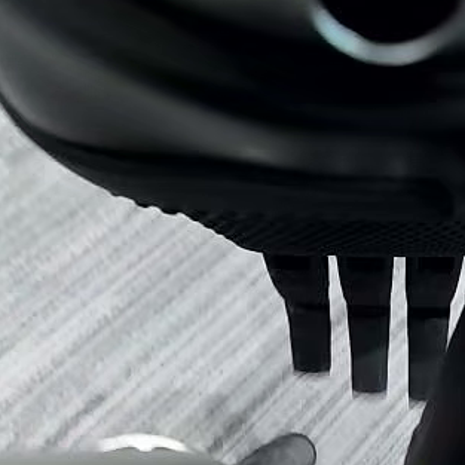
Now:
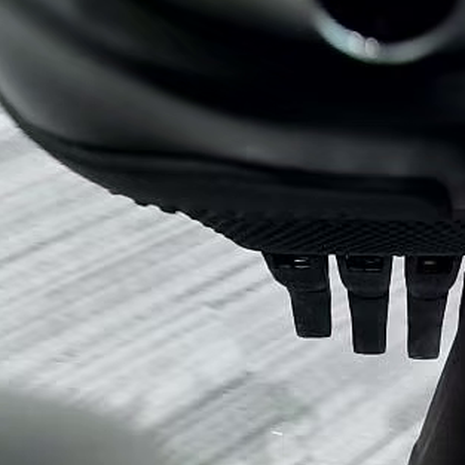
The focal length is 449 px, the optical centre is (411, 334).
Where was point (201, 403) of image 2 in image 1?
hidden
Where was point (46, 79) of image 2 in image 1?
on the gripper
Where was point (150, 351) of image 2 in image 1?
hidden
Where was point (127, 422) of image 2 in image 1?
hidden
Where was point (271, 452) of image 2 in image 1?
hidden
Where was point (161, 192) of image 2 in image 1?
on the gripper
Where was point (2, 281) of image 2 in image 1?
hidden
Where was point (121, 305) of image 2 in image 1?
hidden
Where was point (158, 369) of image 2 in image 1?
hidden
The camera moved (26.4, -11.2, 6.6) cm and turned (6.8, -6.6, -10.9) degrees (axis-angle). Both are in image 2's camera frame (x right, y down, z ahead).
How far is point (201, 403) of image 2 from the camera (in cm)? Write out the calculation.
Match in image 1: hidden, so can't triangulate
Depth by eye ~ 54.8 cm
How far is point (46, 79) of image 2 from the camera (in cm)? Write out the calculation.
Match in image 1: it moves with the camera, so can't triangulate
Depth by eye ~ 5.0 cm
